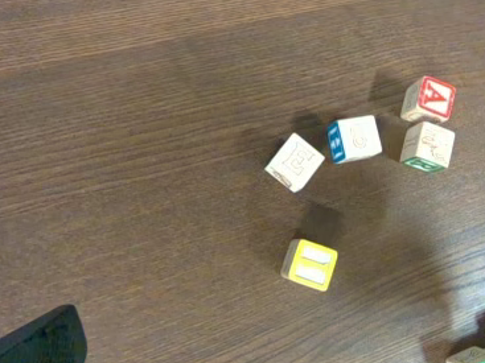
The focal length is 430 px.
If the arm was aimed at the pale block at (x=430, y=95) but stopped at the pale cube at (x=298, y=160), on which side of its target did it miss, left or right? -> left
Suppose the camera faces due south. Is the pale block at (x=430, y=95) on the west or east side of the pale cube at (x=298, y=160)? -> west
